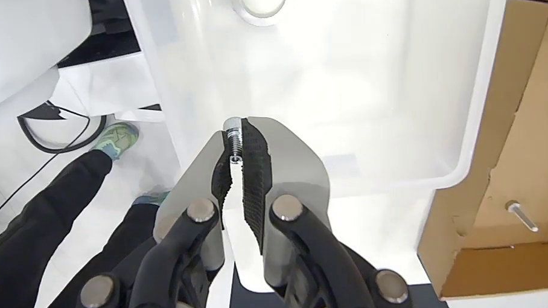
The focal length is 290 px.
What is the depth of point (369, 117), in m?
0.284
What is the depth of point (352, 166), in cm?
23.4
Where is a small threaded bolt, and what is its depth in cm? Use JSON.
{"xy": [233, 131], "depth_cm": 12.8}
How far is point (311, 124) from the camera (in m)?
0.290
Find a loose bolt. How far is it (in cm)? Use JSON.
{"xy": [521, 217], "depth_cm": 31.5}
